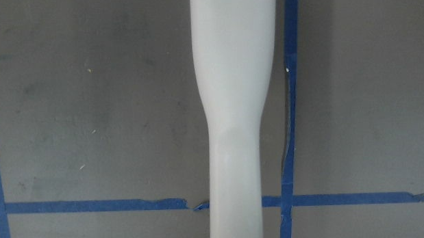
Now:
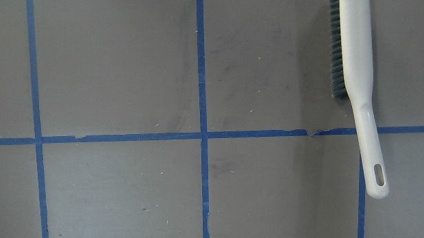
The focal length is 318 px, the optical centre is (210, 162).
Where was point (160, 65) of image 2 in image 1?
out of view
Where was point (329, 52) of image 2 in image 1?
hidden
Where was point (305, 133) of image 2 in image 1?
[184, 205]
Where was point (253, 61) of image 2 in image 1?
[78, 75]
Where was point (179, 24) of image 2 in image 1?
out of view
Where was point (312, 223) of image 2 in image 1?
out of view
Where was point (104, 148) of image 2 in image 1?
out of view
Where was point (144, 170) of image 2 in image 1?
out of view
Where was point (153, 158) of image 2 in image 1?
out of view
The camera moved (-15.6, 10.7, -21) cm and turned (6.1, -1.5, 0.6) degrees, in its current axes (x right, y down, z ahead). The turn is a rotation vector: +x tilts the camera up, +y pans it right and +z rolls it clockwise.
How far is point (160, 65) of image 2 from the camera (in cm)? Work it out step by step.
Same point in image 1: out of view, so can't triangulate
Depth by eye ≈ 45.7 cm
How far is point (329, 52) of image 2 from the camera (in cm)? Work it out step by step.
Same point in image 1: hidden, so can't triangulate
Depth by eye ≈ 45.7 cm
